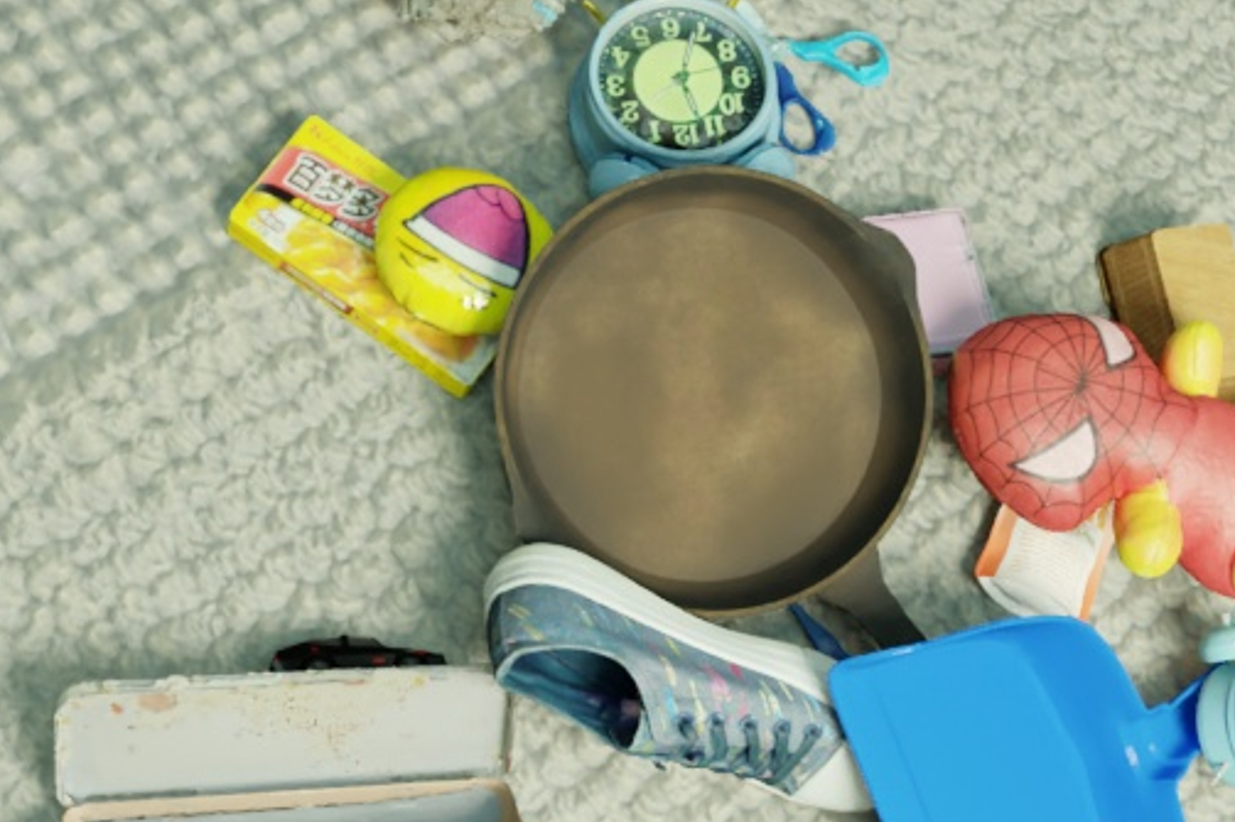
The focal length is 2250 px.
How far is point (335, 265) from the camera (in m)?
1.165
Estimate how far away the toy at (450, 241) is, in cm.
115.3
